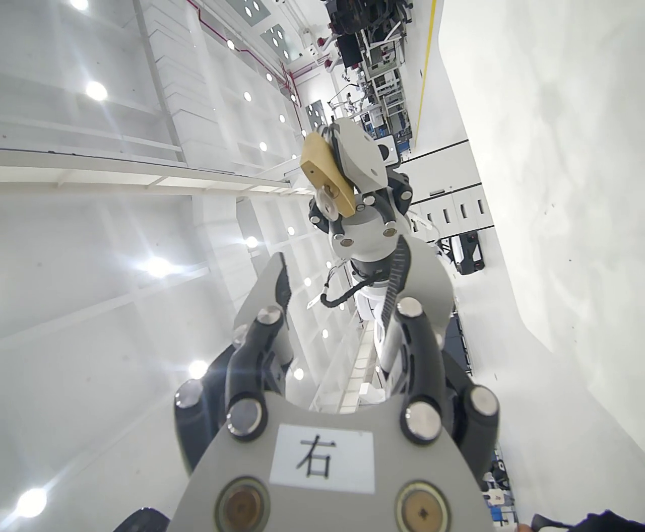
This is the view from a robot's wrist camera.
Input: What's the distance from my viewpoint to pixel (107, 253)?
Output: It's 3.30 metres away.
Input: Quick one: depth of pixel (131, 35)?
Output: Depth: 3.97 metres.
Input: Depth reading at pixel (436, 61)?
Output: The camera is 2.83 metres from pixel (436, 61).
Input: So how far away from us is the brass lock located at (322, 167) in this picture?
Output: 0.14 metres or so.
